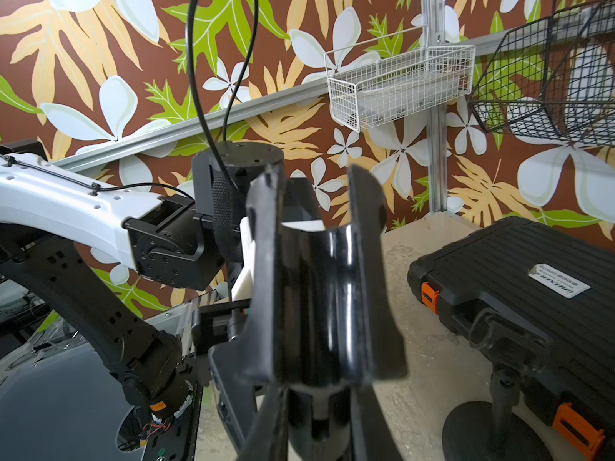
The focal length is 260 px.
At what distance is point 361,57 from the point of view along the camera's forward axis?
0.611 metres

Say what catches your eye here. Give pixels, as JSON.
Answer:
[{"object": "glossy holder", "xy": [320, 302]}]

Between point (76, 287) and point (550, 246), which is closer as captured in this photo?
point (76, 287)

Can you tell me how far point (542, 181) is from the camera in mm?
501

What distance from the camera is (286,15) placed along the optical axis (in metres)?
0.544

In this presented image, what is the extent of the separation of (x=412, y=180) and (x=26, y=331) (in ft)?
5.034

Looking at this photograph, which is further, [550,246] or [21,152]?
[550,246]

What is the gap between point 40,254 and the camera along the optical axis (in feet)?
1.070

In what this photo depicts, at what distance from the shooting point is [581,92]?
0.392 meters

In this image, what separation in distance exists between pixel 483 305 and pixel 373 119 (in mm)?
366

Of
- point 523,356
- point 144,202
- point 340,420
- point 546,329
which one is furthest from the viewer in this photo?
point 546,329

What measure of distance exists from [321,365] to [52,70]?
2.323ft

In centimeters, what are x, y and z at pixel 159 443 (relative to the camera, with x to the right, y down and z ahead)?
(-24.1, 32.4, 42.5)

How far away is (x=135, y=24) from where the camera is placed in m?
0.491

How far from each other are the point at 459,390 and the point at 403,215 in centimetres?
52.6

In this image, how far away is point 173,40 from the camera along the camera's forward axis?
0.513m

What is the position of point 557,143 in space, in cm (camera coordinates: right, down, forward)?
(44.8, -14.6, 45.5)

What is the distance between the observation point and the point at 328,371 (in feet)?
0.211
